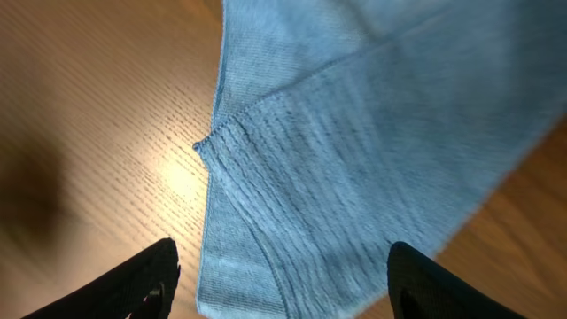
What distance is the spot at pixel 87,85 from the camera at (millimetres)?

It's roughly 200 mm from the lens.

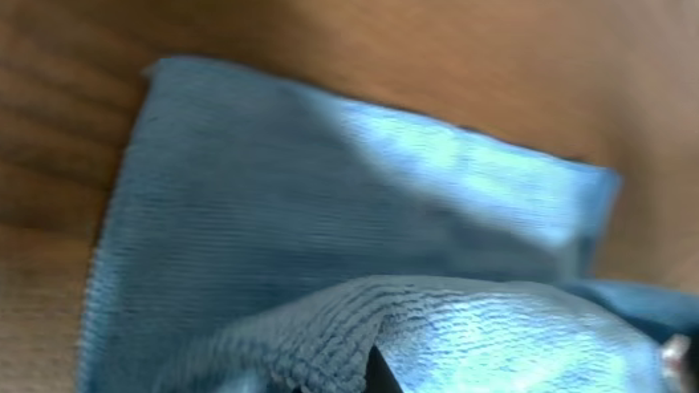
What distance is the spot at pixel 605,343 from the camera at (millimetres)?

It's roughly 192 mm from the lens.

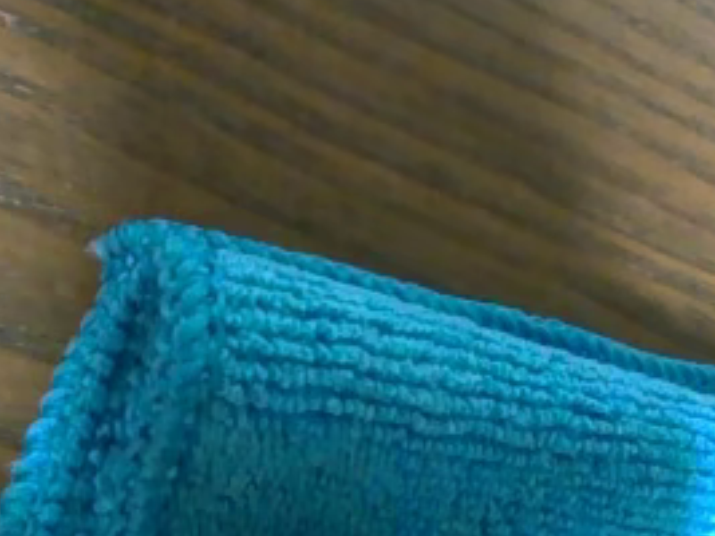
What distance is the spot at pixel 97,483 from the camera at (millimetres)?

It's roughly 79 mm from the lens.

